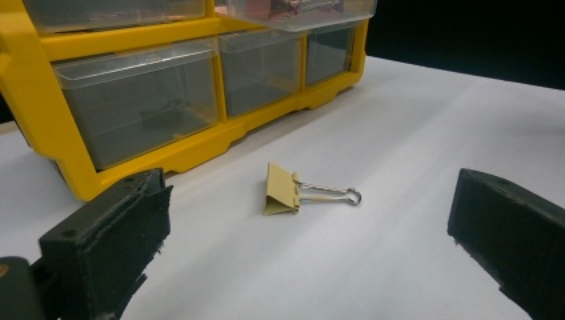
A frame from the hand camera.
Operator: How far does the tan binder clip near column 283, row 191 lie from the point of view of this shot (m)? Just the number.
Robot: 0.220
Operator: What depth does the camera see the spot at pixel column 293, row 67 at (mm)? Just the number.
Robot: 338
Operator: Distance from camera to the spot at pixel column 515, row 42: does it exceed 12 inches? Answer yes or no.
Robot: Yes.
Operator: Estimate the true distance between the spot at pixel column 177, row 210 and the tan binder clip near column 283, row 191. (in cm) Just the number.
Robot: 8.3
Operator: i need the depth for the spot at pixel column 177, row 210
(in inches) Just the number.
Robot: 8.8
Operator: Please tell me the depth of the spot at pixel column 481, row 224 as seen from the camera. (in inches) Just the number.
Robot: 2.8
